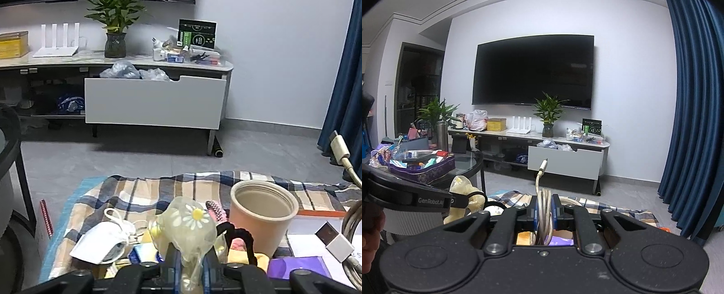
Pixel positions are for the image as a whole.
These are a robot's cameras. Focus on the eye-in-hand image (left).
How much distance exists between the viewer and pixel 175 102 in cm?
125.1

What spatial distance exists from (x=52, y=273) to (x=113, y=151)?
1.122 meters

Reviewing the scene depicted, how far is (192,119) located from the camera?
4.225 ft

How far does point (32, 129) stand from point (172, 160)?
78.9cm

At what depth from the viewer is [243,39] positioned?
5.147 feet

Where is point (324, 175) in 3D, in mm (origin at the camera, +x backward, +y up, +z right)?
(-1406, -133, 720)

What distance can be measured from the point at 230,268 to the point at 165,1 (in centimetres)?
157.3

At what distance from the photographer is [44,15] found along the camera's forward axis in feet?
4.680

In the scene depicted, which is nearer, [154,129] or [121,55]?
[121,55]

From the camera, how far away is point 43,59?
129.6cm

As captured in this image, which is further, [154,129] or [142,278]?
[154,129]

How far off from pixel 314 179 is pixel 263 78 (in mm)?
656

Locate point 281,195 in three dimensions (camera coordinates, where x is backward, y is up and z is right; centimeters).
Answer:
(-36.7, -5.9, 12.7)

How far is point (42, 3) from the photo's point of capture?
139.4 centimetres

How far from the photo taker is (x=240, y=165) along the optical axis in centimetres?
141.9

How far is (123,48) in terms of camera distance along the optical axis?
4.454 feet

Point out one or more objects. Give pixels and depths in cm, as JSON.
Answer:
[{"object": "plaid cloth", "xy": [142, 192], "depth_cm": 52.5}, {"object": "sheer daisy-print hair scrunchie", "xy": [189, 228], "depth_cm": 13.0}]

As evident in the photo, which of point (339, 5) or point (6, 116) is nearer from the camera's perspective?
point (6, 116)
